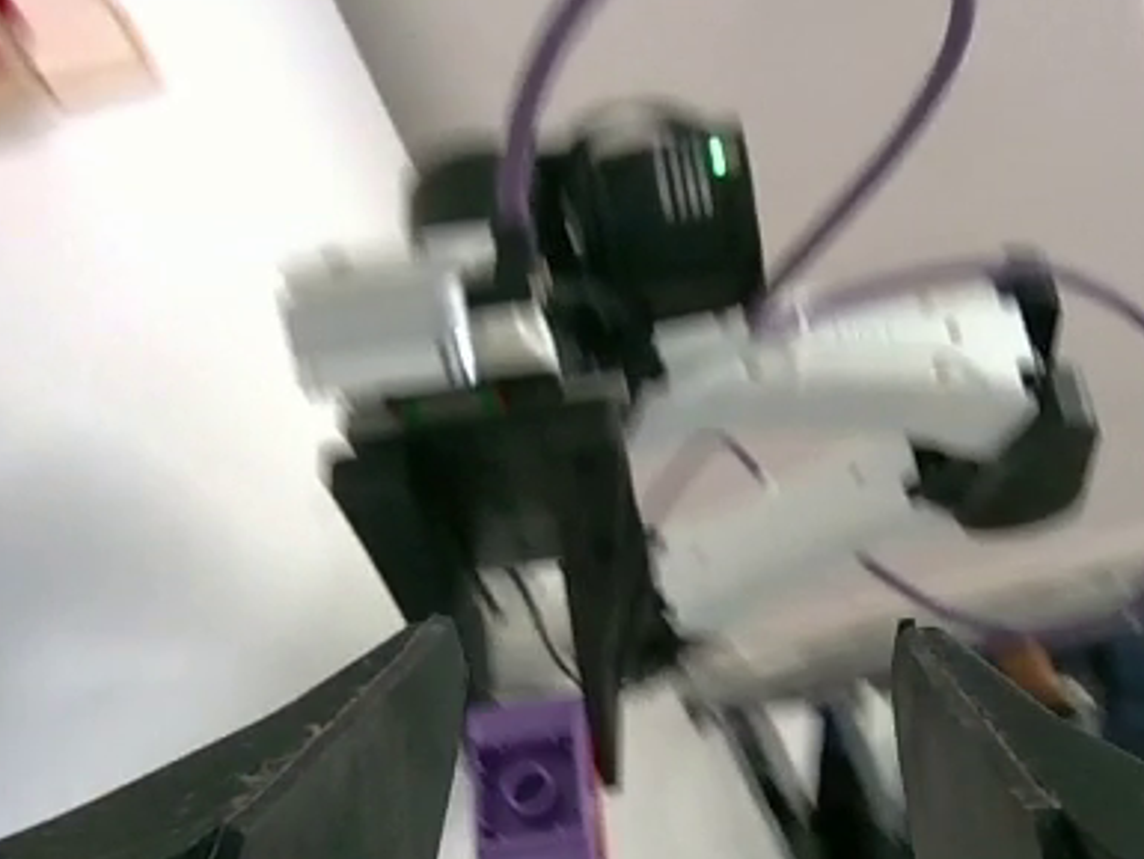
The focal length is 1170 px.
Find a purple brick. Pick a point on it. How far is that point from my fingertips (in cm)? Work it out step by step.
Where the fingertips would meet: at (671, 646), depth ≈ 14.9 cm
Purple brick: at (530, 759), depth ≈ 33.4 cm
Ahead = object depth − fingertip depth = 33.4 − 14.9 = 18.5 cm
Right of the fingertips ≈ -4.9 cm
Down from the fingertips ≈ 5.6 cm
Total distance = √(ahead² + right² + down²) = √(18.5² + (-4.9)² + 5.6²) = 19.9 cm
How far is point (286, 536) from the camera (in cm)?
62.7
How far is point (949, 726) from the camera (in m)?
0.11
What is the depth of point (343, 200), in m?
0.78
